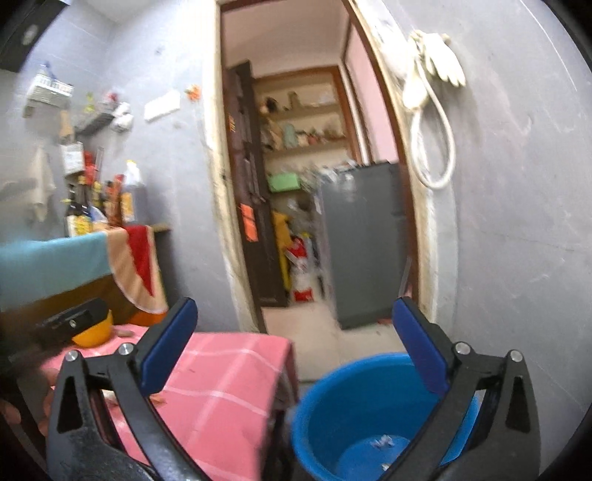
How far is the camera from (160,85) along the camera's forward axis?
0.706m

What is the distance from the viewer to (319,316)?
1.406 m

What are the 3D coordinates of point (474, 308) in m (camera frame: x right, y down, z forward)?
(0.630, 0.250, 0.563)

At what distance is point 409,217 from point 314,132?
1.451 meters

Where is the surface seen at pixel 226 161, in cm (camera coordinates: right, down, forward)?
(-23.8, -26.8, 77.2)

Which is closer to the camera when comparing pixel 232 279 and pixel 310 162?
pixel 232 279

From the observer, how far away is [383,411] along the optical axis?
33.9cm

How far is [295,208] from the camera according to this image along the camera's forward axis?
67.71 inches

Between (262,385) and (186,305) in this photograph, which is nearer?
(186,305)

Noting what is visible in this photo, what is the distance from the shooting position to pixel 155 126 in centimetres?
72.9

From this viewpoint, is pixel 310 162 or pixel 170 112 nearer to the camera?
pixel 170 112

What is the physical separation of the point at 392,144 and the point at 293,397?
135.7 cm

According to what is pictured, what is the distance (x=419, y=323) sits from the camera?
0.264 feet

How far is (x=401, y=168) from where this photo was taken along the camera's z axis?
2.598 ft

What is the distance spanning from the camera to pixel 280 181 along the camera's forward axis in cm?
182.4

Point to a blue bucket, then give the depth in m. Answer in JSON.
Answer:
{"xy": [355, 403], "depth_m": 0.334}

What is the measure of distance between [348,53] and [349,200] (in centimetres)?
145.0

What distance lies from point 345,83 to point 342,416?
2.285 meters
